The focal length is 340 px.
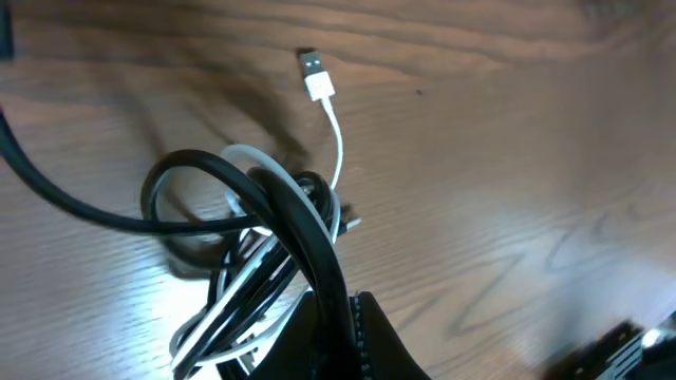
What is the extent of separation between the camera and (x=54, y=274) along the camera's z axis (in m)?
0.161

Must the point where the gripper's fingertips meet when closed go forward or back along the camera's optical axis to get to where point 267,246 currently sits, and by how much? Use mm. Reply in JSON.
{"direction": "forward", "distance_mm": 89}

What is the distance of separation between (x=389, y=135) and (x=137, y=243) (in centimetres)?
16.3

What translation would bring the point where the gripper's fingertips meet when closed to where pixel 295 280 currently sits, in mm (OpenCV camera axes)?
(-29, 25, 128)

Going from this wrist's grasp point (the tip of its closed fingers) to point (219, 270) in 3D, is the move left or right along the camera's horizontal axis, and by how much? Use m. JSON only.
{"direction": "left", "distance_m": 0.068}

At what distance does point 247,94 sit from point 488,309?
0.981 feet

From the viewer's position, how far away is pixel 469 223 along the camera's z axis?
0.294 m

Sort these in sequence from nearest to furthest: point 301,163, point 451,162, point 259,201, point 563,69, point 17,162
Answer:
point 259,201
point 17,162
point 301,163
point 451,162
point 563,69

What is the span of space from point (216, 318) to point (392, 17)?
20.3 centimetres

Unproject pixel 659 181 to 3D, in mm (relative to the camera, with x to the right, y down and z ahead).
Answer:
(435, -13, 463)

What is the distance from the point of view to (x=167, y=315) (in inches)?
7.46

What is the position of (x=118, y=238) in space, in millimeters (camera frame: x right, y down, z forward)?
(-111, 24, 170)

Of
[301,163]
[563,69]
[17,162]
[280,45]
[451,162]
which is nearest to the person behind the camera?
[17,162]

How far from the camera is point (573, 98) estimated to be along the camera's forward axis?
32.8 cm

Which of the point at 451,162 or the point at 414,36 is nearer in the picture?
the point at 414,36

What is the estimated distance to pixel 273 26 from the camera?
0.604ft

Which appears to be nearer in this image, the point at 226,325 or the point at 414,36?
the point at 226,325

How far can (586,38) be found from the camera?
319 mm

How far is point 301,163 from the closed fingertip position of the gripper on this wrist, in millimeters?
126

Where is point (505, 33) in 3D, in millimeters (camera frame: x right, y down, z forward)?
(129, -123, 267)

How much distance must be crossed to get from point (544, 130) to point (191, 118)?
302mm

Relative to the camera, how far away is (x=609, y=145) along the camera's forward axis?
380 mm

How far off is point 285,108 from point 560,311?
16.17 inches

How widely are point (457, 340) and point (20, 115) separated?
350 millimetres

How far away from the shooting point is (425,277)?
0.923ft

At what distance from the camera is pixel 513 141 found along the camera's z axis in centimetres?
29.9
